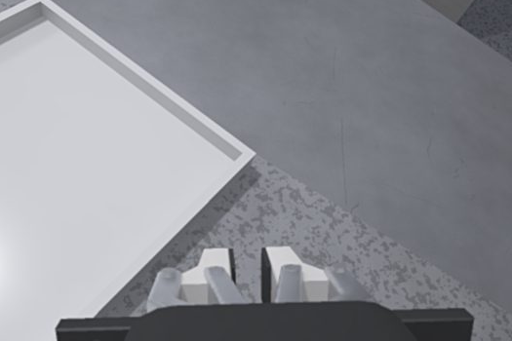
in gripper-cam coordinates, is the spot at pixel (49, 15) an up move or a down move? Up.
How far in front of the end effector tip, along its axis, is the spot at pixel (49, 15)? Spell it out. Six inches.
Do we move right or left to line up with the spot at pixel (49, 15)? Left.
